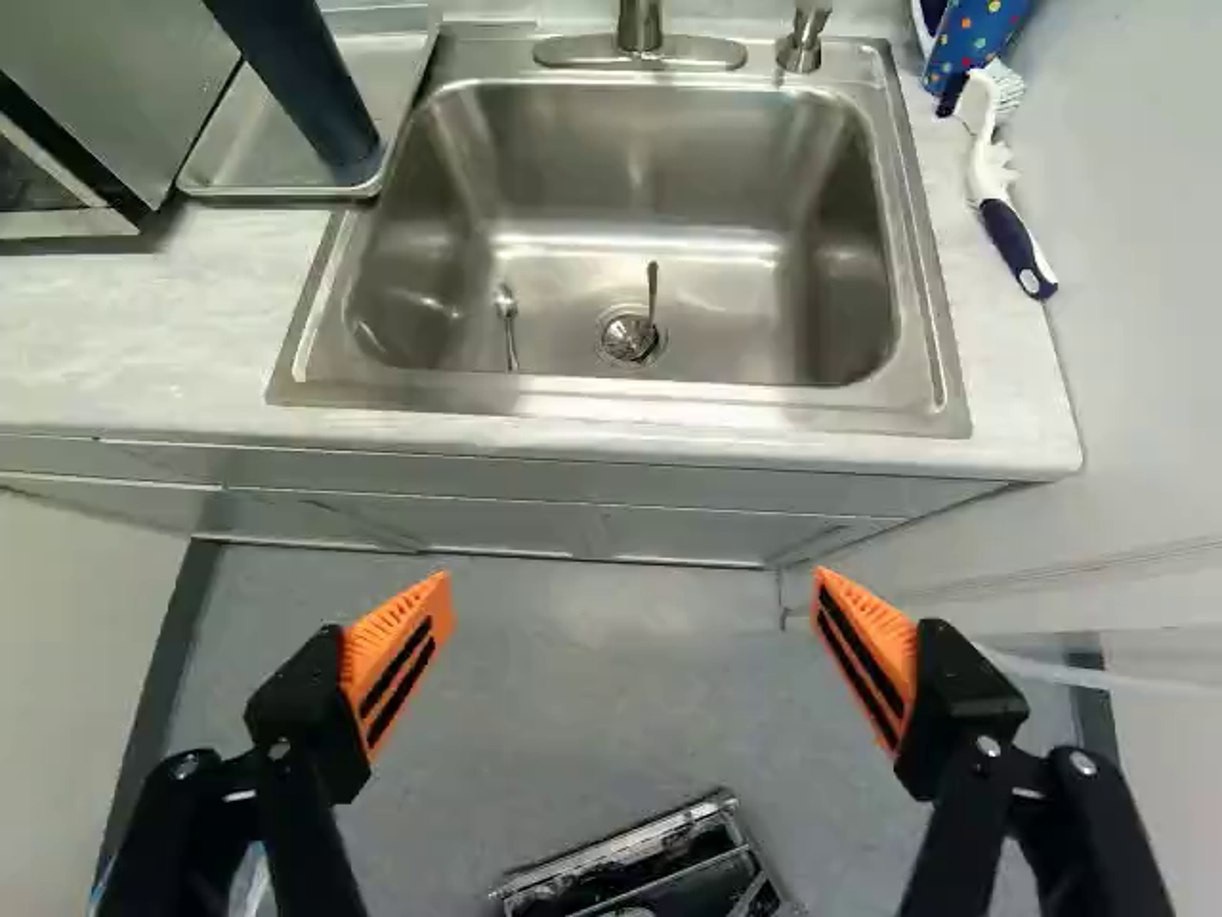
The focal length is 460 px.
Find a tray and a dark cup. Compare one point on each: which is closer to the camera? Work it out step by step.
Tray: at (237, 149), depth: about 51.8 cm
Dark cup: at (306, 86), depth: about 42.5 cm
Compare the depths: 42.5 < 51.8
Answer: dark cup
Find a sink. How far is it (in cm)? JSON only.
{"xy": [631, 398], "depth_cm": 40.9}
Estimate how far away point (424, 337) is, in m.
0.58
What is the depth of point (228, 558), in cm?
122.4
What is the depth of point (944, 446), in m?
0.39
